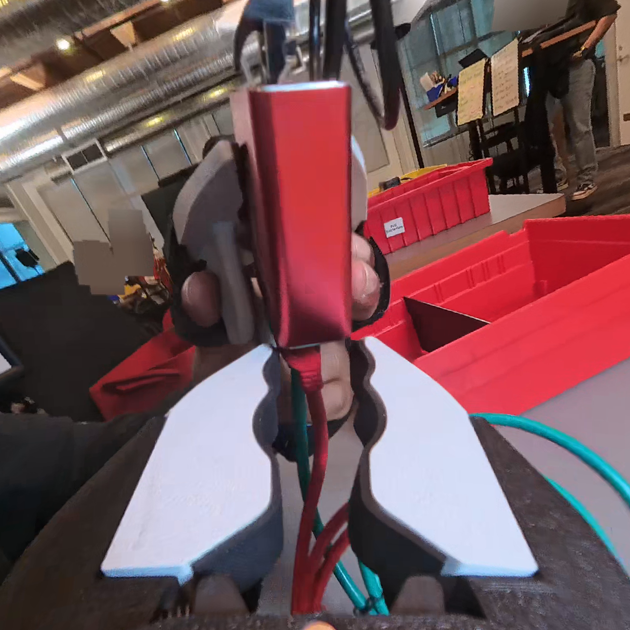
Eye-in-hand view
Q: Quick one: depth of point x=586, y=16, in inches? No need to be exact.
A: about 117in
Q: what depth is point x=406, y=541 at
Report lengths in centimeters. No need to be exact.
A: about 6cm
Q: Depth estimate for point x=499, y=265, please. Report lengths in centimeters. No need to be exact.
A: about 52cm
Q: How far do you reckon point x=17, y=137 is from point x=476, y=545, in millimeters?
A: about 6357mm
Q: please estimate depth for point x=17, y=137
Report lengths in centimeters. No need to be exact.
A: about 499cm
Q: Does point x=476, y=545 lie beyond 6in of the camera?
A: no
